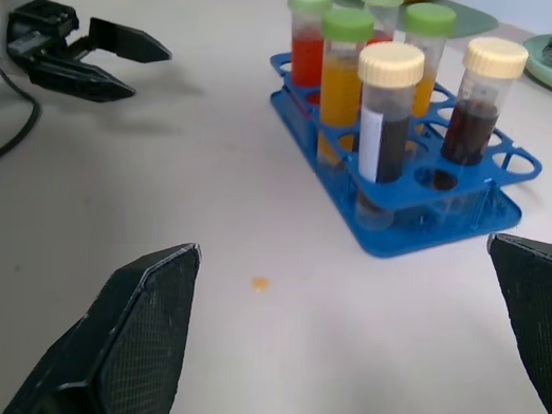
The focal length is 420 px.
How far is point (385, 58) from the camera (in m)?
0.21
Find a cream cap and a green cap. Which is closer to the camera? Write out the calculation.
Cream cap: pixel (389, 63), depth ≈ 20.6 cm
Green cap: pixel (431, 20), depth ≈ 27.3 cm
Depths: 20.6 < 27.3
Answer: cream cap
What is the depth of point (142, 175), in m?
0.32
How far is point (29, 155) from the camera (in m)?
0.33
